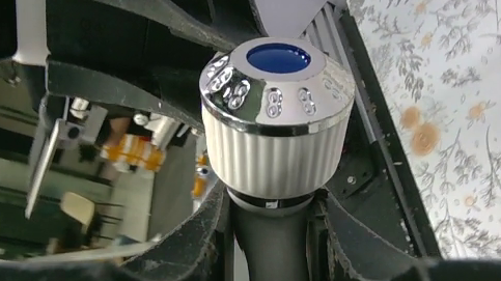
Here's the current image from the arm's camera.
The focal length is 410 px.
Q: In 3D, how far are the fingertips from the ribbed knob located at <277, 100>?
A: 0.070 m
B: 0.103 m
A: A: 0.070 m
